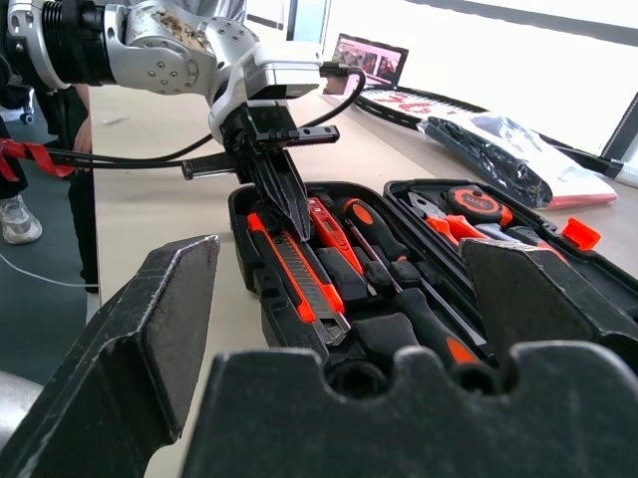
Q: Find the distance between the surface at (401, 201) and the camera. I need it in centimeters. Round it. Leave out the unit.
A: 34
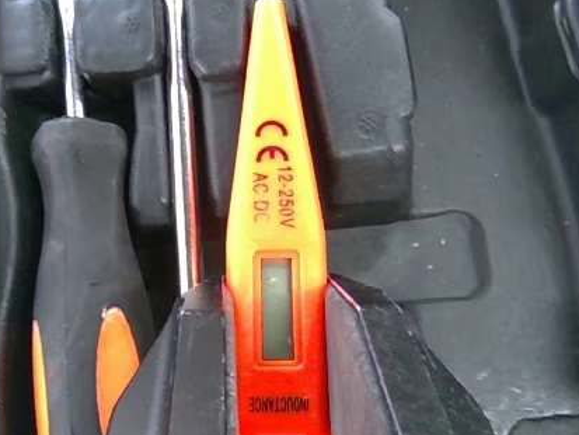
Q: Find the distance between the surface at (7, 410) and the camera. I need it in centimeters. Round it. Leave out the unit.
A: 9
